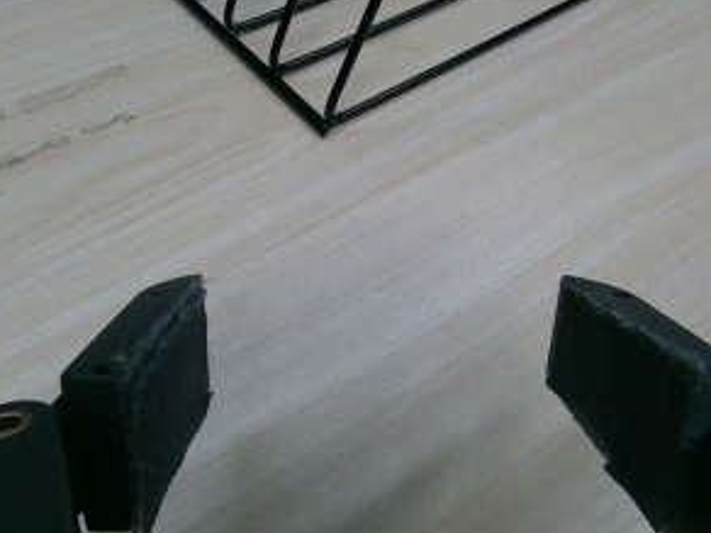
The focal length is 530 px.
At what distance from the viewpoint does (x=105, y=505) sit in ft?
0.220

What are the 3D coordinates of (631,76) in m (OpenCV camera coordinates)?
(0.106, -0.073, 0.209)

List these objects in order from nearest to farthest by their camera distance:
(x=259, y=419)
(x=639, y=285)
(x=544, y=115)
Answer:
(x=259, y=419) → (x=639, y=285) → (x=544, y=115)

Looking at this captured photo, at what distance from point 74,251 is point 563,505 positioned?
0.476 feet

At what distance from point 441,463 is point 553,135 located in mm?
122

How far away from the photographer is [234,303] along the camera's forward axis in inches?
5.68

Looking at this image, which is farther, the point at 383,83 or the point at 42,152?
the point at 383,83

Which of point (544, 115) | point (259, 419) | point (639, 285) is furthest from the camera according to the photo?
point (544, 115)

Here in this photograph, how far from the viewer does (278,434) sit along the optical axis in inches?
4.96

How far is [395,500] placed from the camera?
0.392ft

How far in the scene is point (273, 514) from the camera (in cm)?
11.6

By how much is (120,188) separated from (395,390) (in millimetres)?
105

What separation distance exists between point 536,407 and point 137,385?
102mm

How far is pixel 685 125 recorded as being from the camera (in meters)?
0.195

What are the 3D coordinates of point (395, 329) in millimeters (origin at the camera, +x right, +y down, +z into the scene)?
(11, 17, 143)

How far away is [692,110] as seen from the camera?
0.200 meters

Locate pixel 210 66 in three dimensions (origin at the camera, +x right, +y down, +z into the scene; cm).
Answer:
(-5.4, -7.5, 19.7)

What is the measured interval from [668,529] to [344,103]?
158 millimetres

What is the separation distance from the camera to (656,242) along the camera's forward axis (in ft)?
0.542

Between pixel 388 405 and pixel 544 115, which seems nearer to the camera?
pixel 388 405

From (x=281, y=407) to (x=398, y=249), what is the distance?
0.058m

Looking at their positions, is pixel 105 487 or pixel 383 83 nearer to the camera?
pixel 105 487

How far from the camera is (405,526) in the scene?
11.7 centimetres
